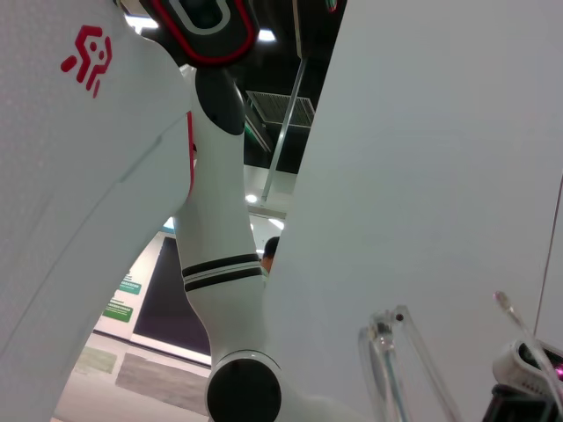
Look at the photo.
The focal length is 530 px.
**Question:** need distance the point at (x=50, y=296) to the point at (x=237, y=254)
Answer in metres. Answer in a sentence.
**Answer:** That's roughly 0.210 metres.

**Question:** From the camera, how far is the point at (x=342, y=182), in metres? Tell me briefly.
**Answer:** Maybe 0.860 metres.

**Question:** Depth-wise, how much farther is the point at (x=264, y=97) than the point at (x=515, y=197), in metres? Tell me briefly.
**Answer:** About 3.880 metres further away.

